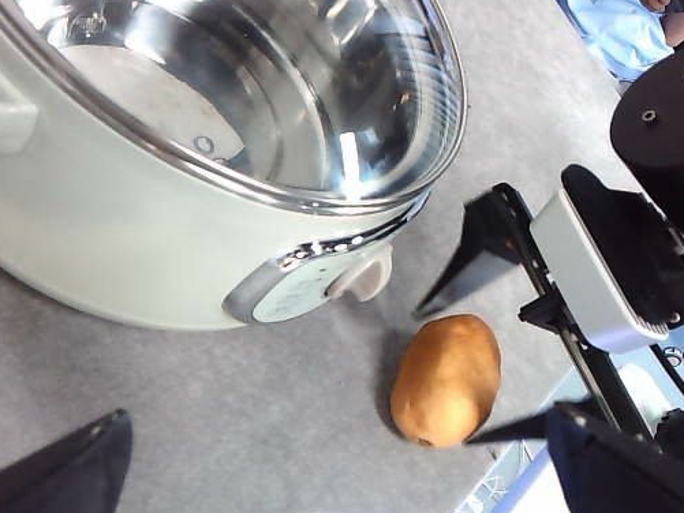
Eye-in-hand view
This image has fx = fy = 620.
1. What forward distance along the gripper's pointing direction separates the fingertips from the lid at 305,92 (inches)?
11.3 inches.
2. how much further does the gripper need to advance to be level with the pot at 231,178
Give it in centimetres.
9.5 centimetres.
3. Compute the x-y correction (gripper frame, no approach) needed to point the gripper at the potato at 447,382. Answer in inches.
Right by 2.5 inches, then down by 4.0 inches.
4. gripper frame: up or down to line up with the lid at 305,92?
Up.
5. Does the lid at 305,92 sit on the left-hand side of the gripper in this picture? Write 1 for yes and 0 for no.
1
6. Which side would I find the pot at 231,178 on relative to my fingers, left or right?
Left.
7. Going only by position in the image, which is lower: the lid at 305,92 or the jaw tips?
The jaw tips.
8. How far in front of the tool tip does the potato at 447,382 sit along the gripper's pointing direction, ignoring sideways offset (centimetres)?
21.1 centimetres.
